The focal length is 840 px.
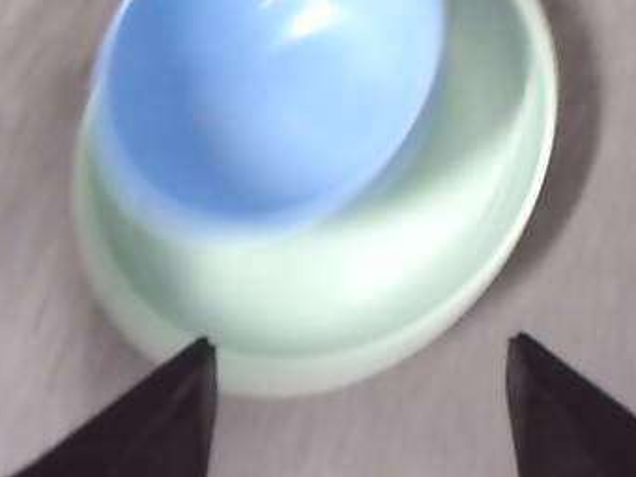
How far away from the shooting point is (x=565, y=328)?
28.5 cm

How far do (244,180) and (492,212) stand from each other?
0.099 metres

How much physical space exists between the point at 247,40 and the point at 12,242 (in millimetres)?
146

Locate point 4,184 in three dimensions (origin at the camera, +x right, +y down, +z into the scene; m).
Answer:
(-0.147, -0.026, 0.405)

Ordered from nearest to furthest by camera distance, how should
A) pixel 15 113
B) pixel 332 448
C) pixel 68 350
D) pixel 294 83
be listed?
pixel 332 448, pixel 294 83, pixel 68 350, pixel 15 113

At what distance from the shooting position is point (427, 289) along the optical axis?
299 millimetres

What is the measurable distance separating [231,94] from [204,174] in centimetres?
3.9

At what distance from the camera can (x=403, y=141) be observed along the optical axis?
0.855ft

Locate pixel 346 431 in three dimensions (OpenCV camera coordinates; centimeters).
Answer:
(1.1, 6.9, 31.0)

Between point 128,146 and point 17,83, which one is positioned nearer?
point 128,146

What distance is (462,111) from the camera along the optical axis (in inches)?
12.03

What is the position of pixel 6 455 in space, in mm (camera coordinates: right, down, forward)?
(-128, 89, 367)

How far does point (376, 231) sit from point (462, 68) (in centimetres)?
6.9

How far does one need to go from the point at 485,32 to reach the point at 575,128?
0.160 feet

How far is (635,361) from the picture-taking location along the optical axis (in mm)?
274

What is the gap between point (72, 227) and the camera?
0.384 metres

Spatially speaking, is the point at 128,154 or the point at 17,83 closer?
the point at 128,154

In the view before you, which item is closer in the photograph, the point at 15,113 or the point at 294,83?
the point at 294,83

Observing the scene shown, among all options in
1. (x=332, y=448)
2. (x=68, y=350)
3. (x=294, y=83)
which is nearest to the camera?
(x=332, y=448)

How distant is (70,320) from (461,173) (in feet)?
0.594

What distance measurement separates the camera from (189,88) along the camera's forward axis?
34.3 cm

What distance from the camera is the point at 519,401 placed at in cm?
11.2

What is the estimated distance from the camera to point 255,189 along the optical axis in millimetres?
331
